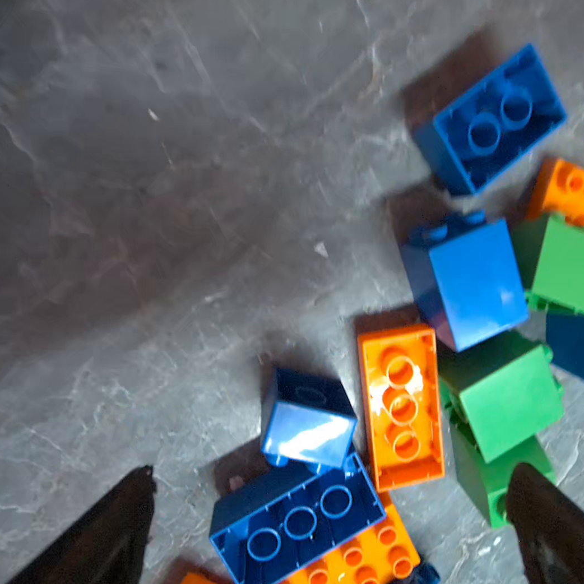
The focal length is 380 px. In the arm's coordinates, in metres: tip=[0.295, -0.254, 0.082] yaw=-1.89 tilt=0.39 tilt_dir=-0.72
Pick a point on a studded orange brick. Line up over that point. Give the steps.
Studded orange brick: at (356, 570)
Where the gripper would land: (309, 409)
Gap right in the picture ≈ 0.021 m
Gap up in the picture ≈ -0.074 m
Picture right, in the arm's axes = (cos(yaw), sin(yaw)) = (cos(-1.89), sin(-1.89)) = (-0.314, -0.949)
Picture up, in the arm's axes = (-sin(yaw), cos(yaw)) = (0.949, -0.314)
Move = gap right * picture right + gap up * picture up = 0.021 * (-0.314, -0.949) + (-0.074) * (0.949, -0.314) = (-0.077, 0.003) m
Goal = tip + move = (0.295, -0.254) + (-0.077, 0.003) = (0.218, -0.251) m
Distance to move = sqrt((-0.077)^2 + 0.003^2) = 0.077 m
Lined up before moving (within 0.02 m)? 0.077 >= 0.02, so no
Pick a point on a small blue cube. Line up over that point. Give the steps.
Small blue cube: at (309, 421)
Where the gripper would land: (309, 409)
Gap right in the picture ≈ 0.000 m
Gap up in the picture ≈ -0.004 m
Picture right, in the arm's axes = (cos(yaw), sin(yaw)) = (cos(-1.89), sin(-1.89)) = (-0.314, -0.949)
Picture up, in the arm's axes = (-sin(yaw), cos(yaw)) = (0.949, -0.314)
Move = gap right * picture right + gap up * picture up = 0.000 * (-0.314, -0.949) + (-0.004) * (0.949, -0.314) = (-0.004, 0.001) m
Goal = tip + move = (0.295, -0.254) + (-0.004, 0.001) = (0.291, -0.253) m
Distance to move = sqrt((-0.004)^2 + 0.001^2) = 0.004 m
Lined up before moving (within 0.02 m)? 0.004 < 0.02, so yes
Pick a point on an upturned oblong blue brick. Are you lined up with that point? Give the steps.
Upturned oblong blue brick: at (297, 525)
Where the gripper would land: (309, 409)
Gap right in the picture ≈ -0.004 m
Gap up in the picture ≈ -0.053 m
Picture right, in the arm's axes = (cos(yaw), sin(yaw)) = (cos(-1.89), sin(-1.89)) = (-0.314, -0.949)
Picture up, in the arm's axes = (-sin(yaw), cos(yaw)) = (0.949, -0.314)
Move = gap right * picture right + gap up * picture up = -0.004 * (-0.314, -0.949) + (-0.053) * (0.949, -0.314) = (-0.049, 0.020) m
Goal = tip + move = (0.295, -0.254) + (-0.049, 0.020) = (0.246, -0.234) m
Distance to move = sqrt((-0.049)^2 + 0.020^2) = 0.053 m
Lined up (within 0.02 m)? 0.053 >= 0.02, so no
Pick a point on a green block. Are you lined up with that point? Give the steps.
Green block: at (484, 491)
Where the gripper would land: (309, 409)
Gap right in the picture ≈ 0.074 m
Gap up in the picture ≈ -0.043 m
Picture right, in the arm's axes = (cos(yaw), sin(yaw)) = (cos(-1.89), sin(-1.89)) = (-0.314, -0.949)
Picture up, in the arm's axes = (-sin(yaw), cos(yaw)) = (0.949, -0.314)
Move = gap right * picture right + gap up * picture up = 0.074 * (-0.314, -0.949) + (-0.043) * (0.949, -0.314) = (-0.064, -0.057) m
Goal = tip + move = (0.295, -0.254) + (-0.064, -0.057) = (0.231, -0.311) m
Distance to move = sqrt((-0.064)^2 + (-0.057)^2) = 0.086 m
Lined up (within 0.02 m)? 0.086 >= 0.02, so no
